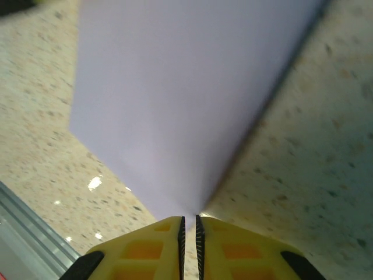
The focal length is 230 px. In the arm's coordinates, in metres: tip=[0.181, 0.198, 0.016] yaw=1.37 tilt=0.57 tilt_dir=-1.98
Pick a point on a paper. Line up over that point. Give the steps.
Paper: at (180, 99)
Spot straight below the gripper: (205, 210)
Gap right in the image ≈ -0.012 m
Gap up in the image ≈ 0.050 m
Image right, in the arm's axes = (cos(yaw), sin(yaw)) = (cos(1.37), sin(1.37)) = (0.199, 0.980)
Image up, in the arm's axes = (-sin(yaw), cos(yaw)) = (-0.980, 0.199)
Move = gap right * image right + gap up * image up = -0.012 * (0.199, 0.980) + 0.050 * (-0.980, 0.199) = (-0.051, -0.002) m
Target = tip + move = (0.181, 0.198) + (-0.051, -0.002) = (0.130, 0.196) m
Distance to move = sqrt((-0.051)^2 + (-0.002)^2) = 0.051 m
Already lined up (within 0.02 m)? 0.051 >= 0.02, so no
